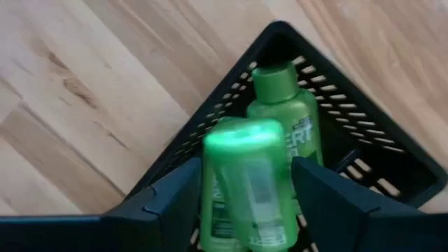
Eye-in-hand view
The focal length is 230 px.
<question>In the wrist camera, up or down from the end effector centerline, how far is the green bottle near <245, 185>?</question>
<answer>down: 0.9cm</answer>
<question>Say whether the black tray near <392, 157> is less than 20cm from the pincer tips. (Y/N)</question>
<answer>Y</answer>
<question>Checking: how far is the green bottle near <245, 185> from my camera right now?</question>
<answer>10.9cm</answer>
